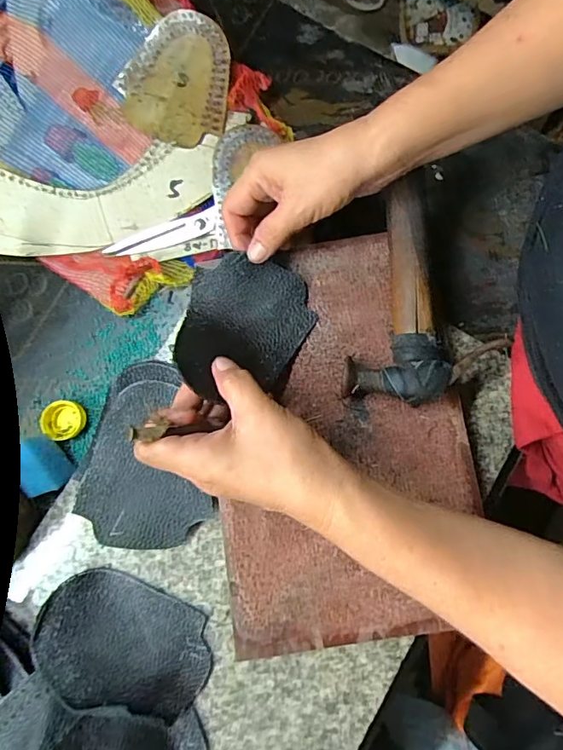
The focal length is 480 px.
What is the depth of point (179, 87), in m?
0.40
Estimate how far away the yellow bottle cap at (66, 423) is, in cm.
38.7
